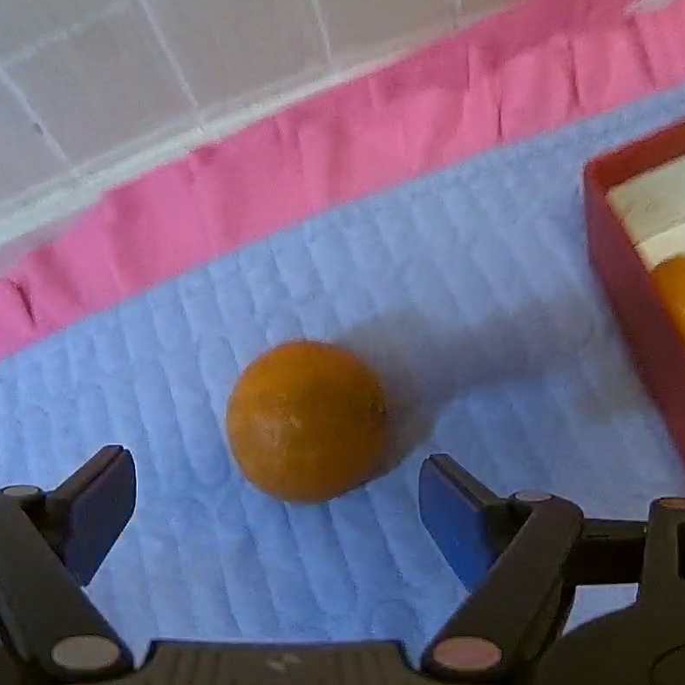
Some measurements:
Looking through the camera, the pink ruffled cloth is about 31cm away.
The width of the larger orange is 6cm.
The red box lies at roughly 18cm from the camera.
